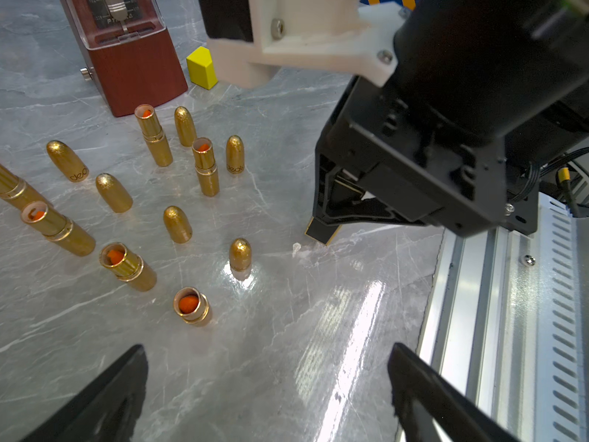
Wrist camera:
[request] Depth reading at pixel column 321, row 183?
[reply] roughly 14.8 cm
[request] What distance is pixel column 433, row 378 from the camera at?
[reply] roughly 8.1 cm
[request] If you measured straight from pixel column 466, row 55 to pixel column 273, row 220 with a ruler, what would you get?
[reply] roughly 18.4 cm
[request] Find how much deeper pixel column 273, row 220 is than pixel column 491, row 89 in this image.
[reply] roughly 16.1 cm
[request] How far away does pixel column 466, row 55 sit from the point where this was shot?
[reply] roughly 8.0 cm
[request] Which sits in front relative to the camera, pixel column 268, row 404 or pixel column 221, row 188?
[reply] pixel column 268, row 404
